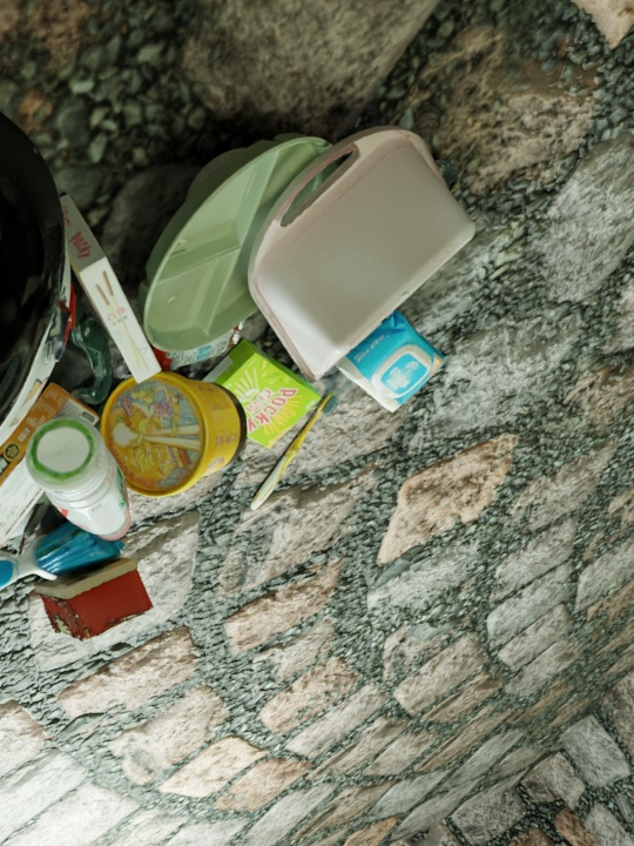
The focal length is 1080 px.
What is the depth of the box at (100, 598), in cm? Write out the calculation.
Opposite edges: (47, 617), (144, 585)
True size across the view ≈ 10.9 cm
Size in the image = √((144 - 47)² + (617 - 585)²) = 102 px
Distance = focal length · true size / size in the image = 1080 · 10.9 / 102 = 115.4 cm
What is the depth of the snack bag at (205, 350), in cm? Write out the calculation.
Opposite edges: (158, 359), (241, 338)
True size across the view ≈ 8.4 cm
Size in the image = √((241 - 158)² + (359 - 338)²) = 86 px
Distance = focal length · true size / size in the image = 1080 · 8.4 / 86 = 105.5 cm
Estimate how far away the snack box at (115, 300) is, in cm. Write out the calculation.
Opposite edges: (59, 197), (150, 377)
True size across the view ≈ 16.8 cm
Size in the image = √((150 - 59)² + (377 - 197)²) = 202 px
Distance = focal length · true size / size in the image = 1080 · 16.8 / 202 = 89.8 cm
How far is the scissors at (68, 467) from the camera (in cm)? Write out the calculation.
Opposite edges: (48, 419), (112, 540)
True size across the view ≈ 13.2 cm
Size in the image = √((112 - 48)² + (540 - 419)²) = 137 px
Distance = focal length · true size / size in the image = 1080 · 13.2 / 137 = 104.1 cm
